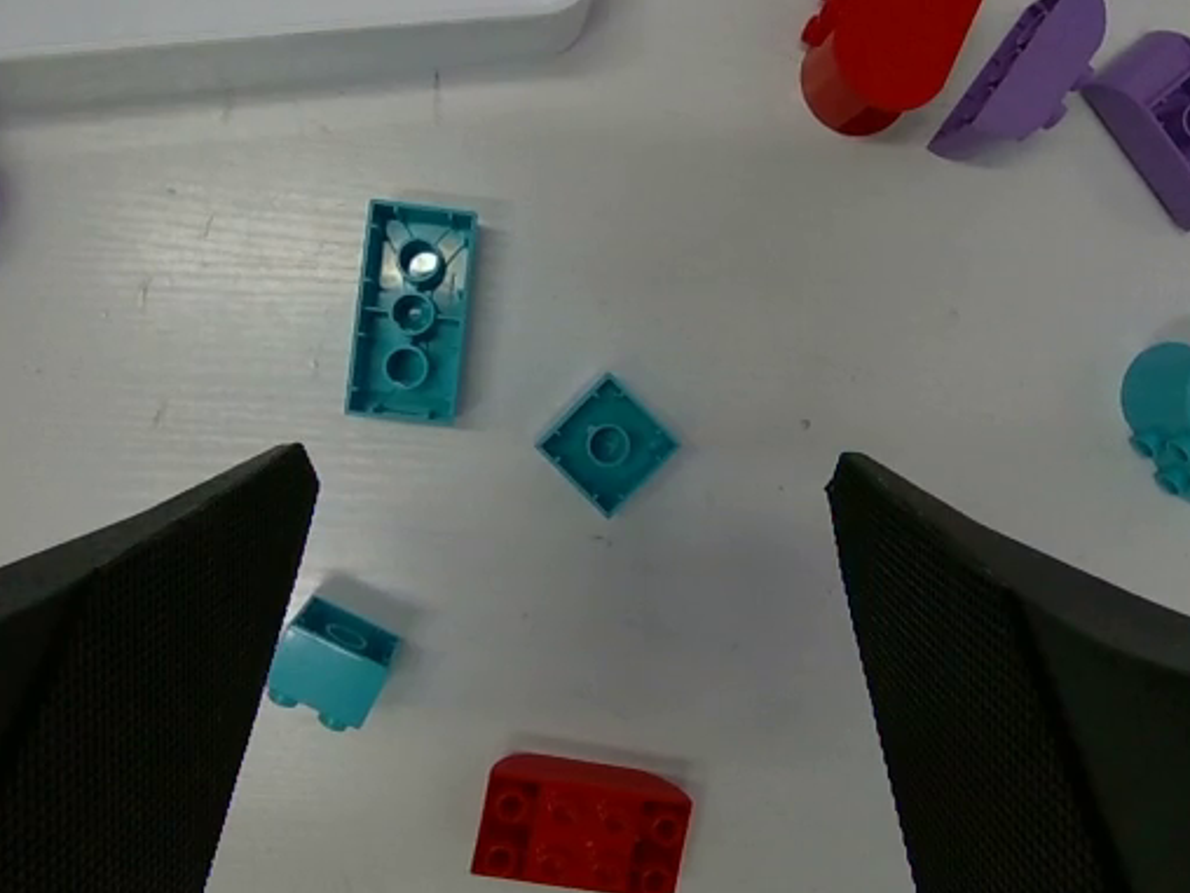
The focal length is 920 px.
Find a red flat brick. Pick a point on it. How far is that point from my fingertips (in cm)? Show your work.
Where the fingertips would meet: at (566, 466), depth ≈ 14.9 cm
Red flat brick: at (584, 823), depth ≈ 27.5 cm
Forward = object depth − fingertip depth = 27.5 − 14.9 = 12.6 cm
Right of the fingertips ≈ 0.0 cm
Down from the fingertips ≈ 12.3 cm
Total distance = √(forward² + right² + down²) = √(12.6² + 0.0² + 12.3²) = 17.6 cm
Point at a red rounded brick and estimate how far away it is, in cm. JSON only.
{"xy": [896, 19], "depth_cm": 27.3}
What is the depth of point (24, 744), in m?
0.078
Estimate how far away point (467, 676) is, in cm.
29.0
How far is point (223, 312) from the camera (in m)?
0.283
